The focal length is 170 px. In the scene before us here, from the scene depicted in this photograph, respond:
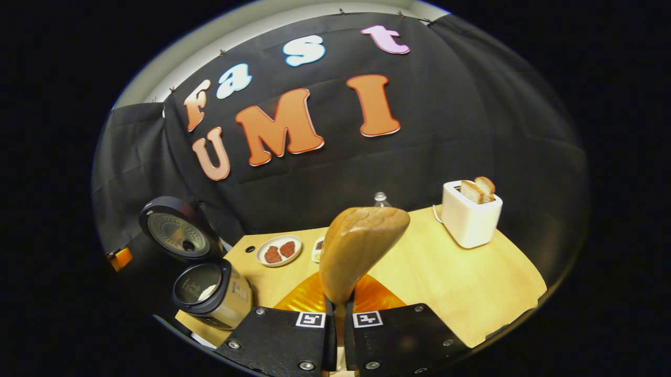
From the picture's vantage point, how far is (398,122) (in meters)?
0.586

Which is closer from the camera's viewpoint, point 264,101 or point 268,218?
point 264,101

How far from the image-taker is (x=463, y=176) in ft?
2.082

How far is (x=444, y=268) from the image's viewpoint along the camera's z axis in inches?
12.96

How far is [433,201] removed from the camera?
69.7 cm

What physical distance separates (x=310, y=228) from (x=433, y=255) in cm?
58.5

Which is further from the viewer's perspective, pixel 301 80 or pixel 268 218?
pixel 268 218

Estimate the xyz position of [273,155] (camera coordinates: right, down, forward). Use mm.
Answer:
(-276, -182, 681)

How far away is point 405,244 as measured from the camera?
0.489 m

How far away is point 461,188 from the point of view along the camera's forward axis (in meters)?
0.413

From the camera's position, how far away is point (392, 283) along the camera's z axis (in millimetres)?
354

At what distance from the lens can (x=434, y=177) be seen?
654mm

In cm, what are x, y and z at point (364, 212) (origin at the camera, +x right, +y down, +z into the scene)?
(1.3, 1.1, 7.8)

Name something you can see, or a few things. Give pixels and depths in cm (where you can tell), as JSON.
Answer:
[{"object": "cooker", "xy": [212, 293]}, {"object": "toaster", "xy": [470, 214], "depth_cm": 32.5}, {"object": "plate", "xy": [279, 250], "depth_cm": 61.9}, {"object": "tabletop", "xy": [461, 283], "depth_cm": 25.8}]

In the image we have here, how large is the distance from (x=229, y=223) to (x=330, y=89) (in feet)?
3.083

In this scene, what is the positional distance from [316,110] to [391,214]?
2.147 ft

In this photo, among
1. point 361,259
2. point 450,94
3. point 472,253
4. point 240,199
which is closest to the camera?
point 361,259

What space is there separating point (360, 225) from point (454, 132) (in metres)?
0.771
